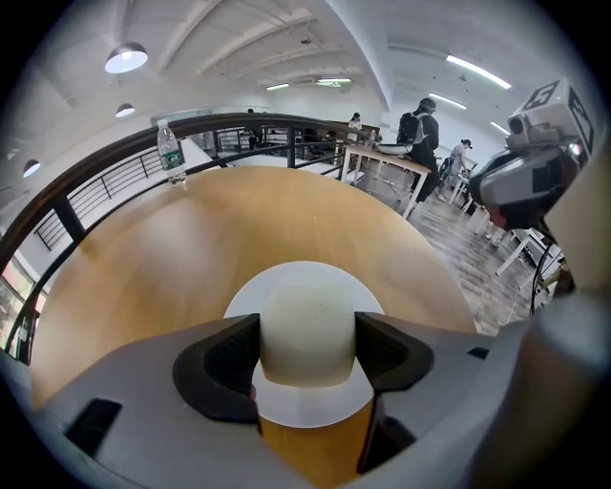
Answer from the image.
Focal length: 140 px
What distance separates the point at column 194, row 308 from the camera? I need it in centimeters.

That's 12.2 centimeters.

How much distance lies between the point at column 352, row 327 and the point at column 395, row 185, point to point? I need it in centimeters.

Looks like 372.8 centimeters.

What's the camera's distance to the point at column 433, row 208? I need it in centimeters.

Roughly 221.1 centimeters.

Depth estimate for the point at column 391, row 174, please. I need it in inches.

Approximately 137.6 inches.

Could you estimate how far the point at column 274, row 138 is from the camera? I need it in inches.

Its depth is about 155.0 inches.

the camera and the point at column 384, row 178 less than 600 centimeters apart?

yes

